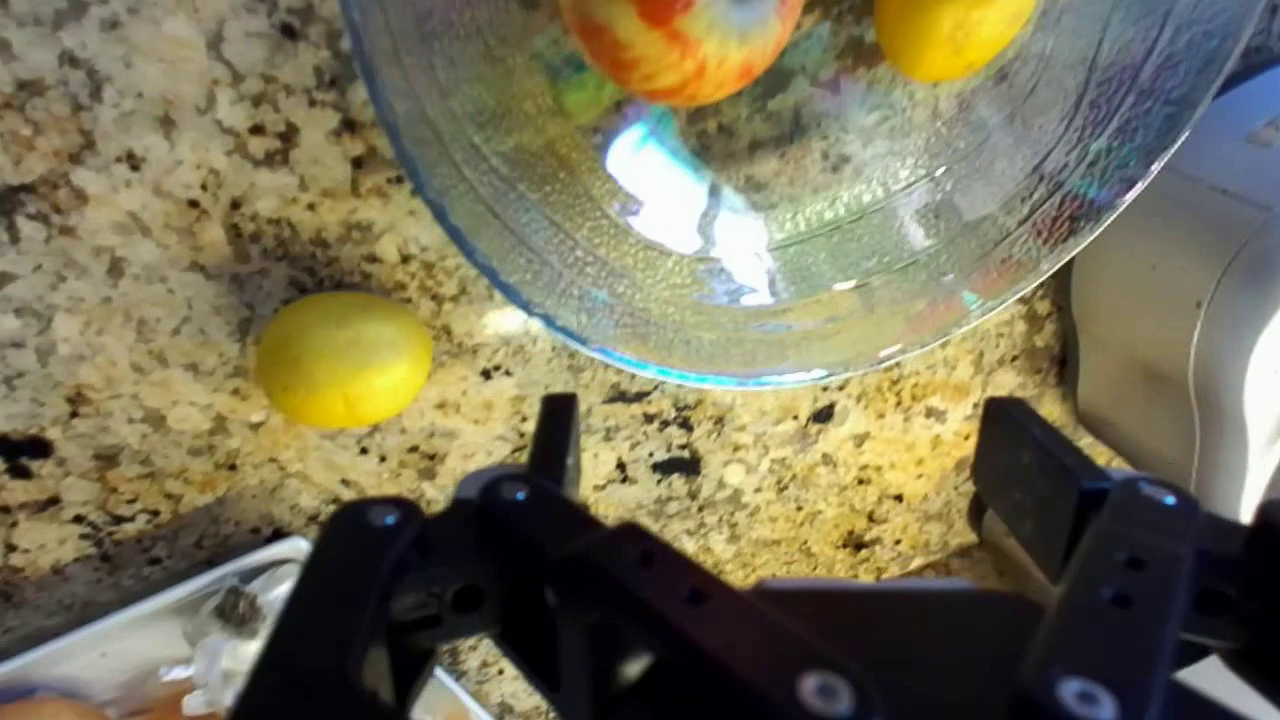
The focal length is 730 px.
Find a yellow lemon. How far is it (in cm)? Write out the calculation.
Position in the image: (344, 346)
Edge pixels: (343, 292), (343, 427)
Span in the image = 427 − 292 = 135 px
True span ≈ 5.5 cm
Distance from the camera = focal length × true span / span in the image = 730 × 5.5 / 135 = 29.7 cm
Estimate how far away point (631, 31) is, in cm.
21.6
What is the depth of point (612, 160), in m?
0.303
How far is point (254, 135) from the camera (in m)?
0.284
